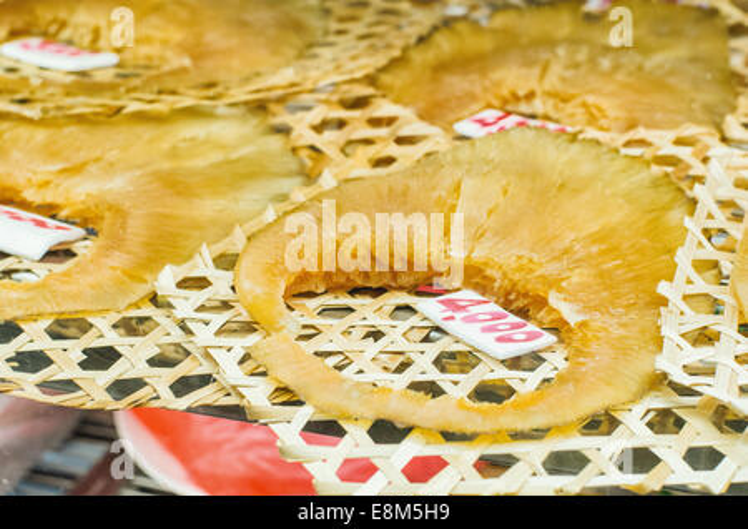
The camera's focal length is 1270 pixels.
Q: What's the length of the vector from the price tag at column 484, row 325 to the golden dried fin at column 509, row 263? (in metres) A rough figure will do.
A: 0.05 m.
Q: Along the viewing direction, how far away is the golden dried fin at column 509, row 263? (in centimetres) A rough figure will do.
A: 66 cm.
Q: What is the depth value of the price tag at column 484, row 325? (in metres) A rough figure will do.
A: 0.62 m.
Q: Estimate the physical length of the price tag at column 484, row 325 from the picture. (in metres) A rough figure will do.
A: 0.07 m.
